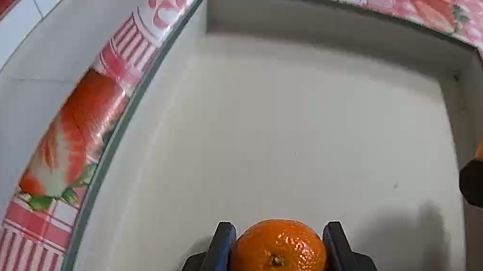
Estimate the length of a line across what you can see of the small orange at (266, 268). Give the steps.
Actual size ≈ 3.4 cm
Endpoints: (229, 268), (327, 268)
Apparent size = 327 - 229 = 98 px
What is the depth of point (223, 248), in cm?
9.7
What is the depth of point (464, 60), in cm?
18.5
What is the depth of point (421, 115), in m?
0.177
